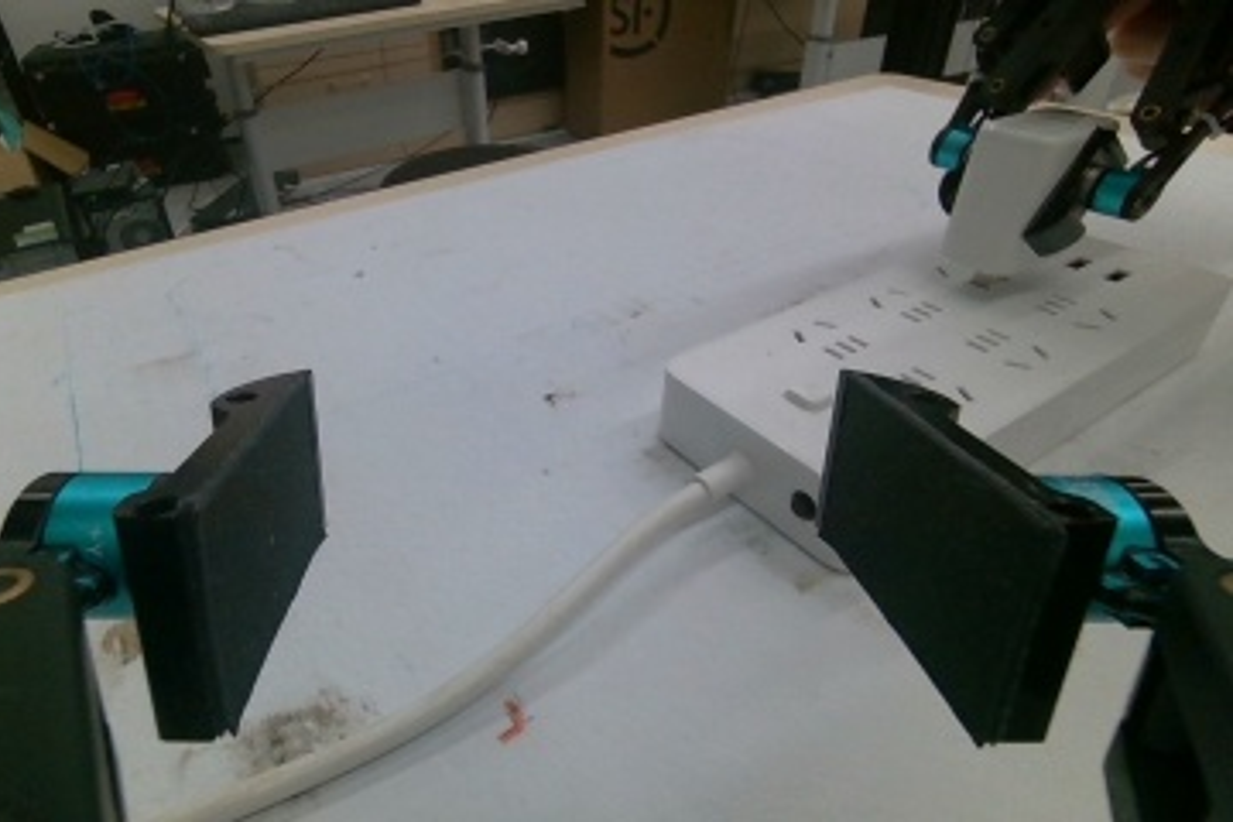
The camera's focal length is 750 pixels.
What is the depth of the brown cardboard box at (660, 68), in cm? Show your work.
True size ≈ 58.3 cm
Edges: (570, 68), (727, 68)
Size in pixels = 727 - 570 = 157 px
Depth = focal length × true size / size in pixels = 750 × 58.3 / 157 = 278.5 cm
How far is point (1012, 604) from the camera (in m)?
0.073
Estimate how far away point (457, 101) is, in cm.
200.6
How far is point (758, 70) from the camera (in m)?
2.858
